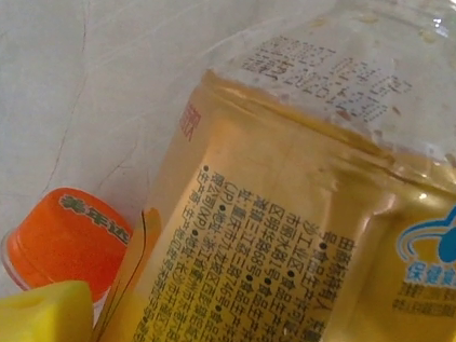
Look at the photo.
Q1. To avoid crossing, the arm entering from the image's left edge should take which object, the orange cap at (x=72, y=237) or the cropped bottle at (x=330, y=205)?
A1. the orange cap

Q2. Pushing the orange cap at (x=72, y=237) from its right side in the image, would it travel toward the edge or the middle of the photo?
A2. the edge

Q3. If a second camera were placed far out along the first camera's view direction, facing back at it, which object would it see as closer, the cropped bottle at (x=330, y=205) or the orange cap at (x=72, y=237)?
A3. the orange cap

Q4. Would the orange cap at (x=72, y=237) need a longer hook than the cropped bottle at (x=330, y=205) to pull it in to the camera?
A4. yes

